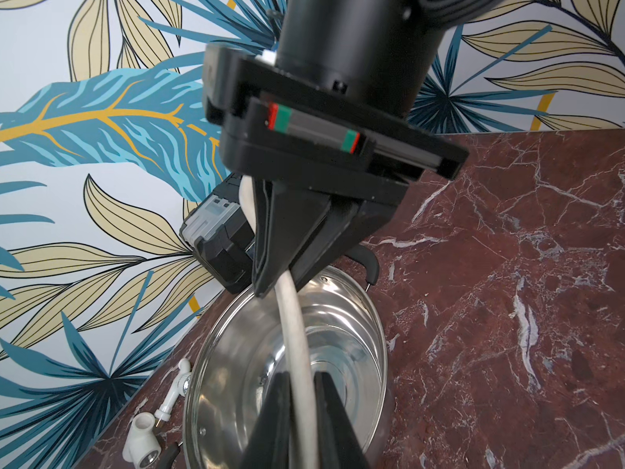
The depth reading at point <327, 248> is 12cm.
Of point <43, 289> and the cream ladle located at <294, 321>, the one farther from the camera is point <43, 289>.
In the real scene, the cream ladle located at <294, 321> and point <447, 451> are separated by 29cm, point to point.
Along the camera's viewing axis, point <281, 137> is 7cm out.
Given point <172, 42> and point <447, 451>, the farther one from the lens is point <172, 42>.
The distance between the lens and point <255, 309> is 40cm.
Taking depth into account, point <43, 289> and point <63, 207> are 14cm apart.
